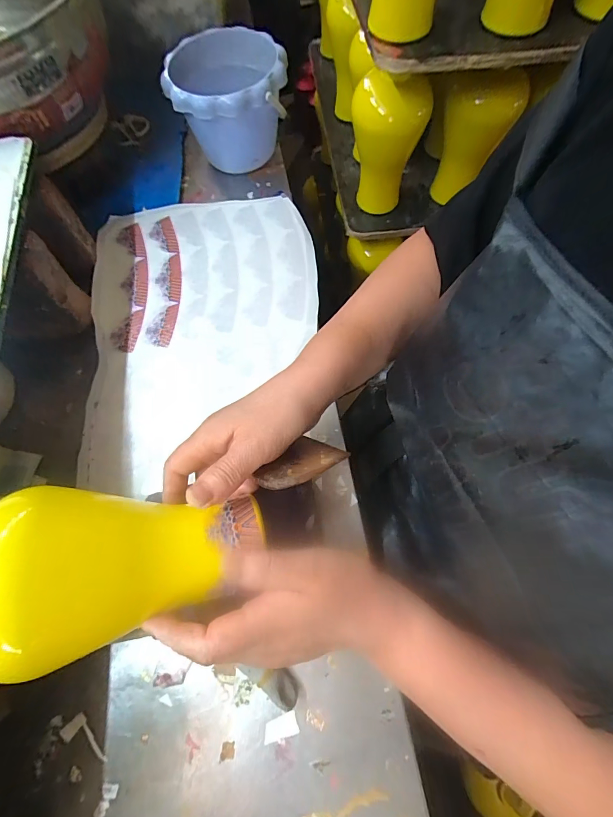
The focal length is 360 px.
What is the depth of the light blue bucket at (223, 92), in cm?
51.1
